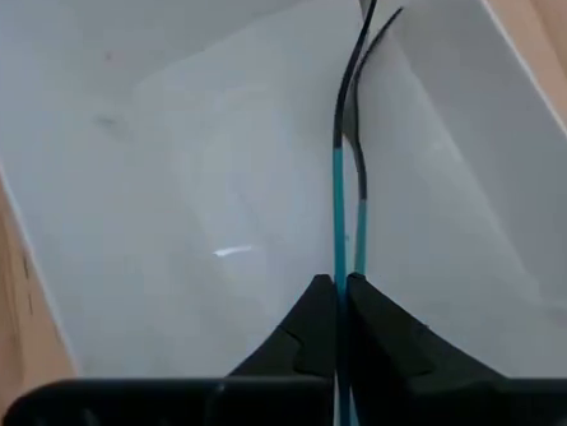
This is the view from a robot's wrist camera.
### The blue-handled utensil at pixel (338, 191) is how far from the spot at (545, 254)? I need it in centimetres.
around 8.6 centimetres

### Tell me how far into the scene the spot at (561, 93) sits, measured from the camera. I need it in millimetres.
around 172 millimetres

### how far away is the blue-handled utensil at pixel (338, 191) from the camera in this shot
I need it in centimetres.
around 17.0 centimetres

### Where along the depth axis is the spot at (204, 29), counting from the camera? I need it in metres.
around 0.182 metres

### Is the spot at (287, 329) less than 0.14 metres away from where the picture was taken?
yes

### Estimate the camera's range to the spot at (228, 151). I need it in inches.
around 7.0 inches

